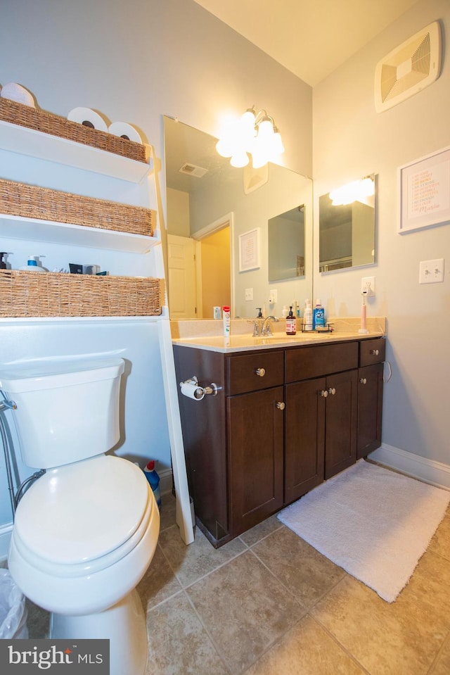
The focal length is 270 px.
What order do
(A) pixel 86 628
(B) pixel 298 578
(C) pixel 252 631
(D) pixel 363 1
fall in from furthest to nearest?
1. (D) pixel 363 1
2. (B) pixel 298 578
3. (C) pixel 252 631
4. (A) pixel 86 628

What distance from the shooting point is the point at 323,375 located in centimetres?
135

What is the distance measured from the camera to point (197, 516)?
128cm

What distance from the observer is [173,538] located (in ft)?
4.02

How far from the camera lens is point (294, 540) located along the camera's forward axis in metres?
1.20

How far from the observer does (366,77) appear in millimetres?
1717

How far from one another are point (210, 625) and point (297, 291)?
5.98ft

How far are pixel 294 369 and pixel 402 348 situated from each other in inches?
35.0

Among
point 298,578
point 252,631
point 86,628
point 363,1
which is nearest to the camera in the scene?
point 86,628

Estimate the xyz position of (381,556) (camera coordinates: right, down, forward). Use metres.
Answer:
(0.63, 0.89, 1.09)

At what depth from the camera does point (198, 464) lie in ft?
3.99

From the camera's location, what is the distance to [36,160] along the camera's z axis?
3.60 ft

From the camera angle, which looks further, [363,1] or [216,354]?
[363,1]

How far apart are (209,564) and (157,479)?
439 millimetres

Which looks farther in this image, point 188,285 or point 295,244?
point 295,244

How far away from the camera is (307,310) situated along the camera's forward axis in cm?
195

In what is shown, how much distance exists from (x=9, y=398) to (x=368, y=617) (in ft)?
4.67

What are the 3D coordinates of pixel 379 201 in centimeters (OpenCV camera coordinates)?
(97, -85, 170)

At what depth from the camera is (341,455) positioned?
1.48m

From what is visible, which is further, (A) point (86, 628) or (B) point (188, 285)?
(B) point (188, 285)

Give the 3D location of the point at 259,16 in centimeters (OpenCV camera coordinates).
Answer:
(19, -182, 153)

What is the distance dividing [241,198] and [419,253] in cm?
110

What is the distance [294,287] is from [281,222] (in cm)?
48
